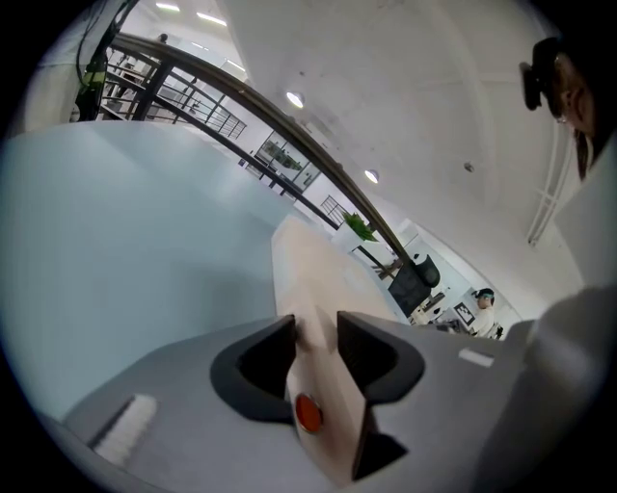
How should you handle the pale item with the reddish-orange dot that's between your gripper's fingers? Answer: Keep a gentle but steady grip on it so that it doesn't slip or get bent.
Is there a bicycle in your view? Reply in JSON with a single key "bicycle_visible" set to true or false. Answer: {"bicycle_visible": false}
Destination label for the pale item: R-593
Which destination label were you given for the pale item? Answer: The pale item's destination label is R-593.
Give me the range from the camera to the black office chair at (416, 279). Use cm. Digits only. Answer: 103.8
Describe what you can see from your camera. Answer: A fisheye view shows my black gripper fingers around a pale item with a reddish-orange dot, above a grey surface beside a large light-blue one, with a railing, a green plant, people and ceiling lights in a white indoor space behind.
